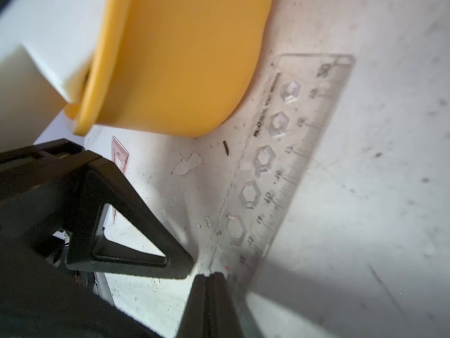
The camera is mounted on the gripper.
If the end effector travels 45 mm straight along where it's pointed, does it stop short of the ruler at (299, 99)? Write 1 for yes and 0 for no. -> 0
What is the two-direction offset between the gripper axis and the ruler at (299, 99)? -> 0.036 m to the right / 0.077 m up.
